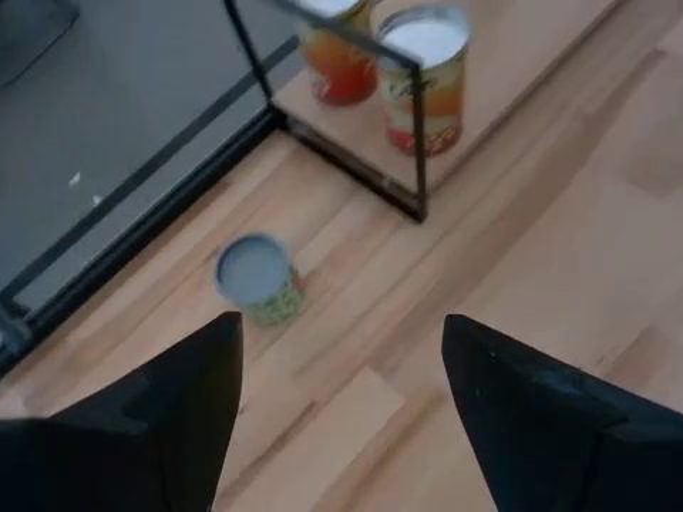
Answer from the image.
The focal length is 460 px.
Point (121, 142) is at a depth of 1.81 m.
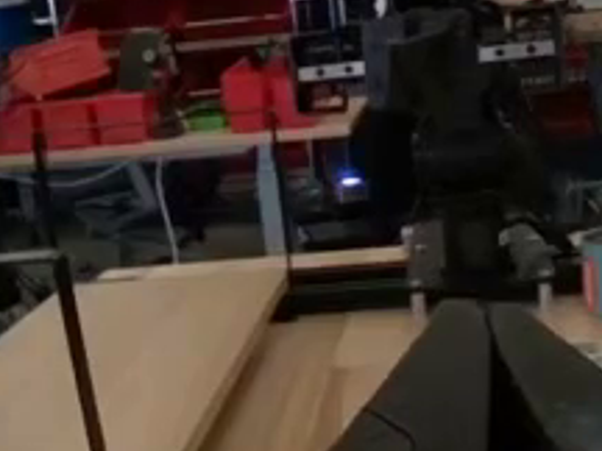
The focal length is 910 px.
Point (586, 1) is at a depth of 2.36 m.
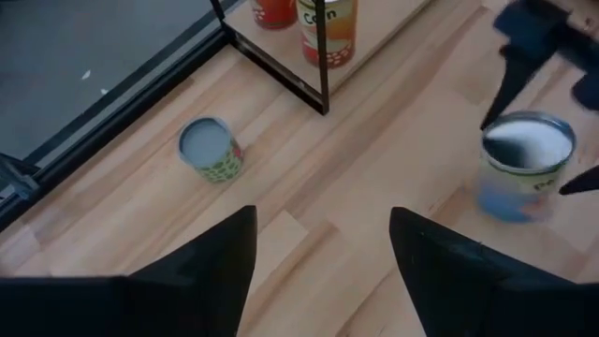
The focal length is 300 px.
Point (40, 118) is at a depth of 1.56 m.
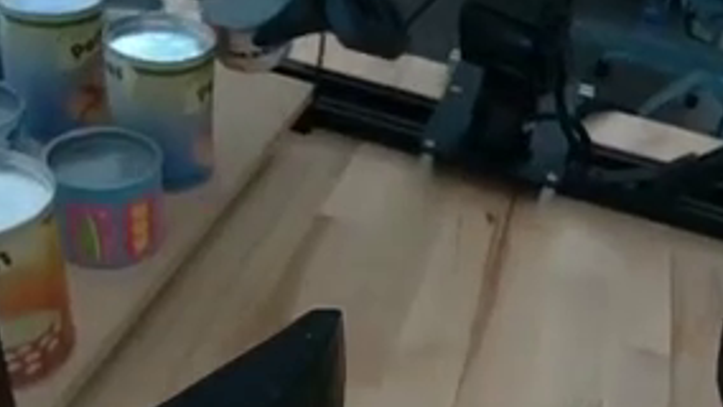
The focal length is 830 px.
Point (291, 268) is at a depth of 0.60 m.
